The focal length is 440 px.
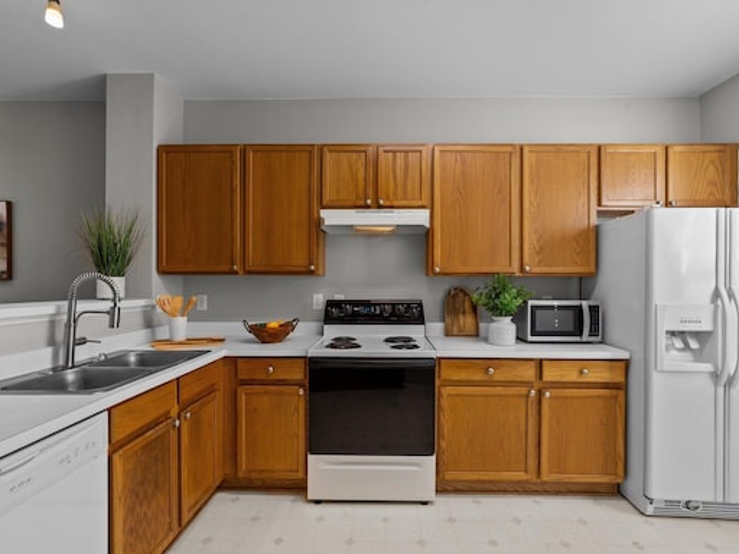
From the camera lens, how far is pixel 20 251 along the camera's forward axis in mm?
3459

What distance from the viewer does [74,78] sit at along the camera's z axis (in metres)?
3.11

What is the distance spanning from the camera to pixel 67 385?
6.52ft

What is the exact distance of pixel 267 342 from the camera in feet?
9.63

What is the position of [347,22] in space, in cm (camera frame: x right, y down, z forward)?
(-11, -134, 236)

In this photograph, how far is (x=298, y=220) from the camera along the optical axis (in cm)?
300

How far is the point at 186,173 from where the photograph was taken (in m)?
3.03

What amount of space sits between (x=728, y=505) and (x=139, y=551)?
2.94 metres

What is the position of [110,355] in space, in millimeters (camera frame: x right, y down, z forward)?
(-1394, 426, 2411)

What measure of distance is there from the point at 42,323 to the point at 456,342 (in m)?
2.30

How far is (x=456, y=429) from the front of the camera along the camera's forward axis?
8.63 ft

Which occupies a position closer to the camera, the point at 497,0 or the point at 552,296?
the point at 497,0

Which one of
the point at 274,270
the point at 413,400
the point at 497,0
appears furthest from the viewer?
the point at 274,270

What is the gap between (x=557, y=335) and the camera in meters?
2.87

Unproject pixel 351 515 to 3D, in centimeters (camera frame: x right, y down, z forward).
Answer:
(-10, 133, 245)

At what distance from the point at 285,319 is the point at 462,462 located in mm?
1602

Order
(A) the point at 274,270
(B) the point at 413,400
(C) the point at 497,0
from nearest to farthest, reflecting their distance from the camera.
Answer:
(C) the point at 497,0
(B) the point at 413,400
(A) the point at 274,270

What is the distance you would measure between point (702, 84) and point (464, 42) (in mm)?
1835

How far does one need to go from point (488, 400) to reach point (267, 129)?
8.14 feet

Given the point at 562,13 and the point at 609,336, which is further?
the point at 609,336

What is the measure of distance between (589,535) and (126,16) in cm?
362

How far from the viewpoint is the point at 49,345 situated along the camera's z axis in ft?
7.02
